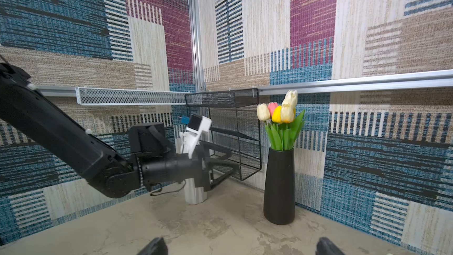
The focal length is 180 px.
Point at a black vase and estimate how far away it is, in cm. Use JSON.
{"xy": [279, 208], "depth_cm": 52.0}
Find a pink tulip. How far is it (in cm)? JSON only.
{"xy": [272, 106], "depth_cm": 49.3}
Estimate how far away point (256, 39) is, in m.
0.653
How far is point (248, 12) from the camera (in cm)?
65.0
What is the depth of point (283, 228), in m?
0.516
